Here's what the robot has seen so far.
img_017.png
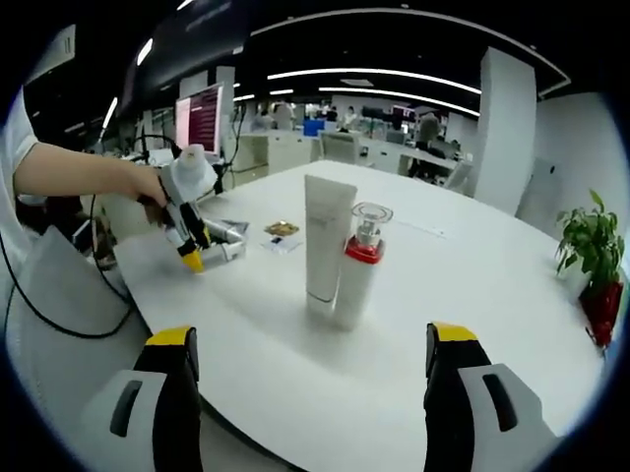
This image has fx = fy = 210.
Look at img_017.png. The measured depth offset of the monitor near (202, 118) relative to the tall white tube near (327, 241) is 30 centimeters.
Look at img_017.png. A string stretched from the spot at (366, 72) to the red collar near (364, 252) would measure 579 centimeters.
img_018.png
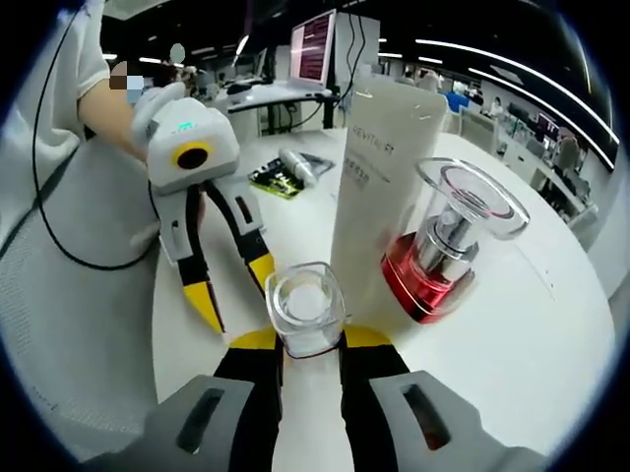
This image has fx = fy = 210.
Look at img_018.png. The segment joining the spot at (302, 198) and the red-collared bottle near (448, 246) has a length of 28 centimeters.
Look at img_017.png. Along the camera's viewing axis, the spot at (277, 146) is 288 centimeters out.
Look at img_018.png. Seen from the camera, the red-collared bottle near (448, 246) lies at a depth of 6 centimeters.
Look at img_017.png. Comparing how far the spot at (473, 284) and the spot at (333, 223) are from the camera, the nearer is the spot at (333, 223).
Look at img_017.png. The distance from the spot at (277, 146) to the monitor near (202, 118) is 256 centimeters.
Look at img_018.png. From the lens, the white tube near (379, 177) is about 8 centimeters away.
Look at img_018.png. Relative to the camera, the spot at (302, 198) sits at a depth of 33 centimeters.
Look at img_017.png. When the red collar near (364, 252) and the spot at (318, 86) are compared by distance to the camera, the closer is the red collar near (364, 252).
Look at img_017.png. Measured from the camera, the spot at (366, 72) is 394 centimeters away.
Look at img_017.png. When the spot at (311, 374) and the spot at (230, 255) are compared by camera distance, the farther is the spot at (230, 255).
